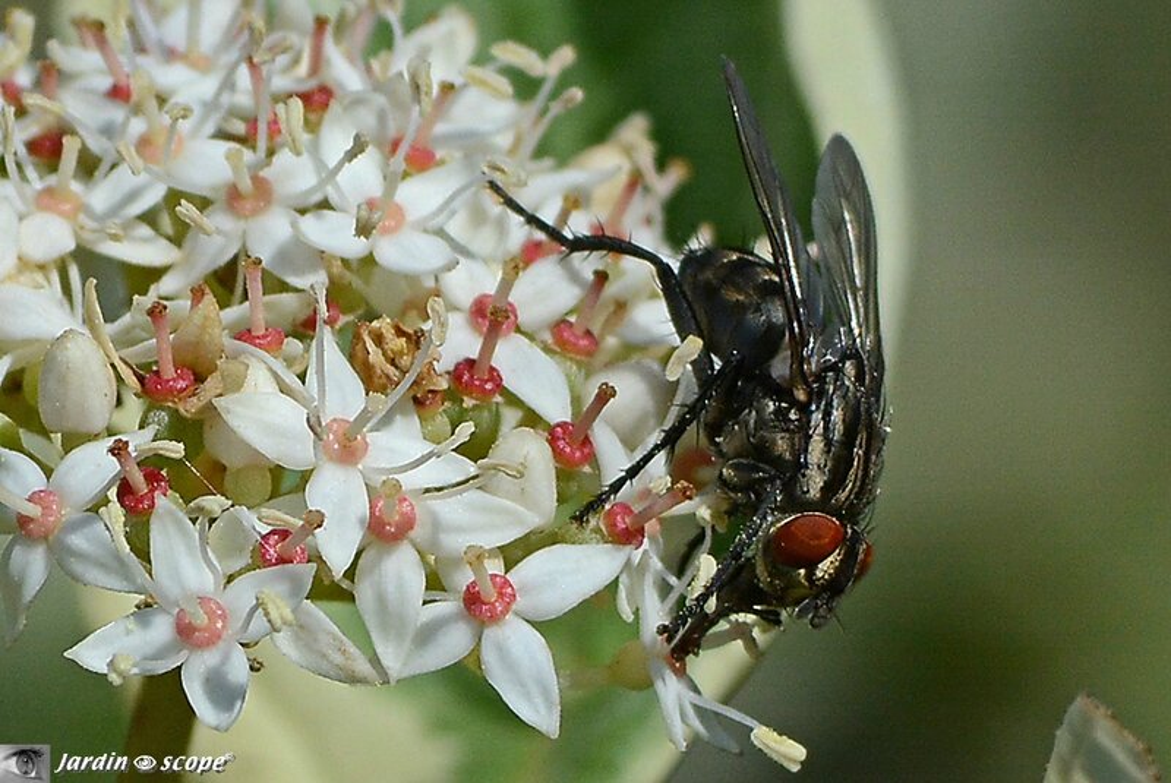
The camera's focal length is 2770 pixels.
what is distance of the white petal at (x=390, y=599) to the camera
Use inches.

2.1 inches

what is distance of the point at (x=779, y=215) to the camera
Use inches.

2.3 inches

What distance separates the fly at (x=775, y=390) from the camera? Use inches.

2.4 inches

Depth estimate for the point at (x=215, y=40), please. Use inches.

2.6 inches

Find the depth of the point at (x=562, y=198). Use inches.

2.5 inches

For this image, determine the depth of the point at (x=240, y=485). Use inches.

2.2 inches

